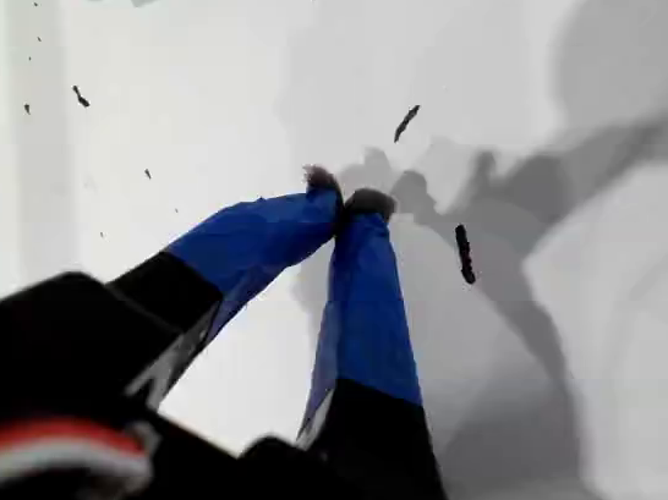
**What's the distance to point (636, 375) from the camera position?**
16.0 centimetres

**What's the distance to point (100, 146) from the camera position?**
24.1 centimetres

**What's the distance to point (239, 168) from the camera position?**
21.0 centimetres

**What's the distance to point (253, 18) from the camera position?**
19.4 centimetres

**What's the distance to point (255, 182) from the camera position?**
20.8 centimetres

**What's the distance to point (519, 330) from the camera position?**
17.3 centimetres

